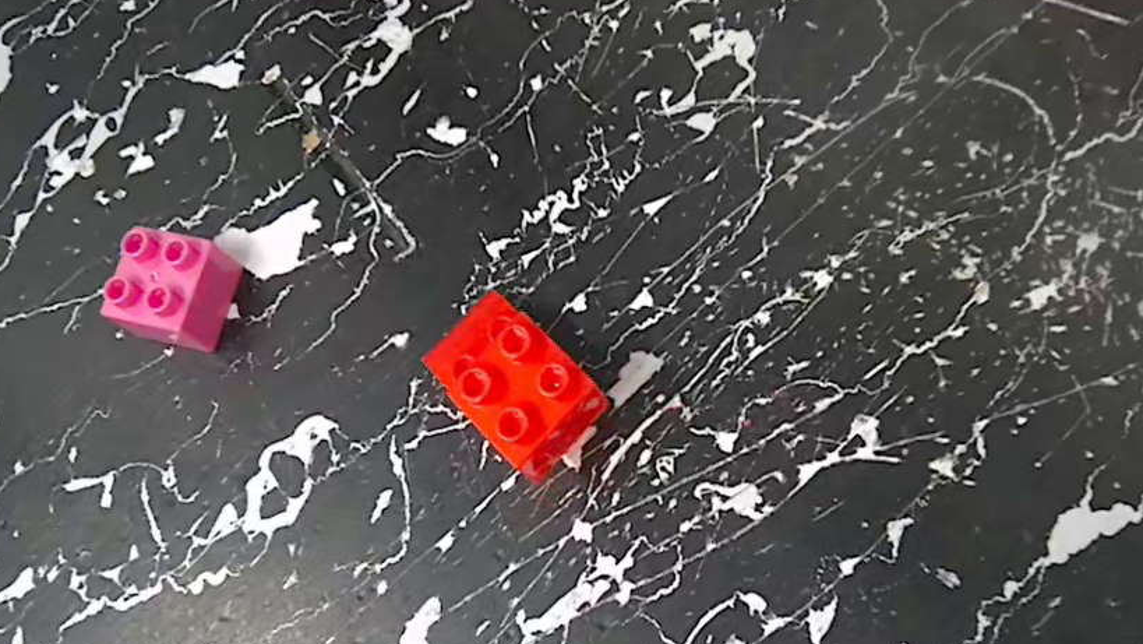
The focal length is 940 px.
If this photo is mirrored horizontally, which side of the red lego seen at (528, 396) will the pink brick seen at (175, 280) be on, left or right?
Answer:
Right
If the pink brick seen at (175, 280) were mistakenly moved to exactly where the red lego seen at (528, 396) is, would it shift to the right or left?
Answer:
Right
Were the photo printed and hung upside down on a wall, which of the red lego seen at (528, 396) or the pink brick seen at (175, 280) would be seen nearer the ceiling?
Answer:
The red lego
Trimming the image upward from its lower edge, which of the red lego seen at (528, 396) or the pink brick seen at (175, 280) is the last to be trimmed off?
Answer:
The pink brick
